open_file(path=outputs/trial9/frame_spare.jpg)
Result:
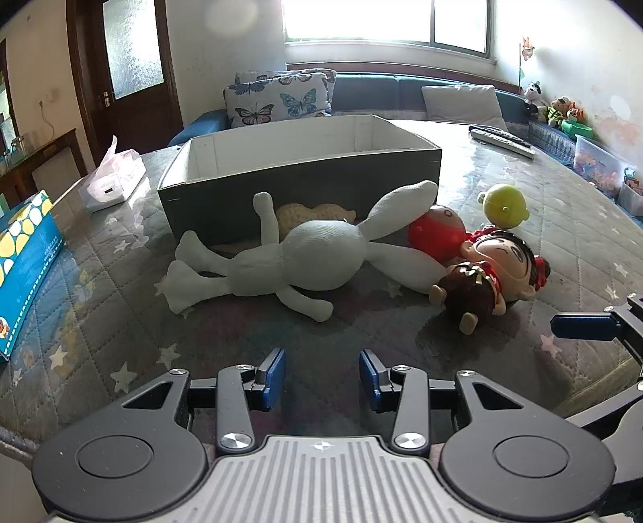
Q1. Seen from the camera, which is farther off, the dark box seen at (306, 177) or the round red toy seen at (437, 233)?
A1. The dark box.

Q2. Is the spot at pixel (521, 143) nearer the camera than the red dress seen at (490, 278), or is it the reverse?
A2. The red dress seen at (490, 278).

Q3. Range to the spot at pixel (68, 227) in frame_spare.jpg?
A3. 357 millimeters.

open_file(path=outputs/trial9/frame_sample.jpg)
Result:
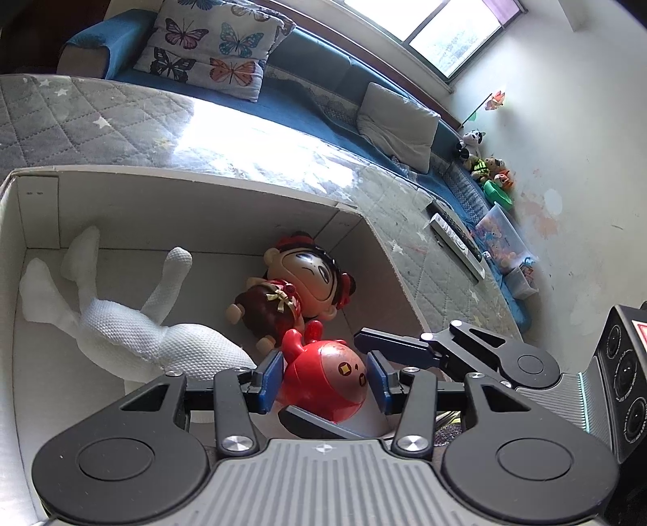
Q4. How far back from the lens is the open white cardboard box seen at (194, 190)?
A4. 172 millimeters.

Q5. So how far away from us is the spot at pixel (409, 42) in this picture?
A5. 1941 millimeters.

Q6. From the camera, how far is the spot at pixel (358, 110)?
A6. 1651 millimeters.

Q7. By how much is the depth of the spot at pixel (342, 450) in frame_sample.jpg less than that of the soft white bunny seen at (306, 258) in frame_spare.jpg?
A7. 136 millimeters.

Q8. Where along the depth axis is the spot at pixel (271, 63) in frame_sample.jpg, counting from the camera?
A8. 1292 millimeters.

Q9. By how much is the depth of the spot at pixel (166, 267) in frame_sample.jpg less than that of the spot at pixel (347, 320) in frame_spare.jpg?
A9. 65 millimeters.

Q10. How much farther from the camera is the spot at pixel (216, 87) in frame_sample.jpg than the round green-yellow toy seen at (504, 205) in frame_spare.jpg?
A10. 782 millimeters.

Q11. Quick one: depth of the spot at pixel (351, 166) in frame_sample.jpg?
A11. 482 millimeters.

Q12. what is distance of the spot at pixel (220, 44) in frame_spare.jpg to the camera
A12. 1419 millimeters.

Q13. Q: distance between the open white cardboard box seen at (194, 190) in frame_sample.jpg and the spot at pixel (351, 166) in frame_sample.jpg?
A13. 363 millimeters.

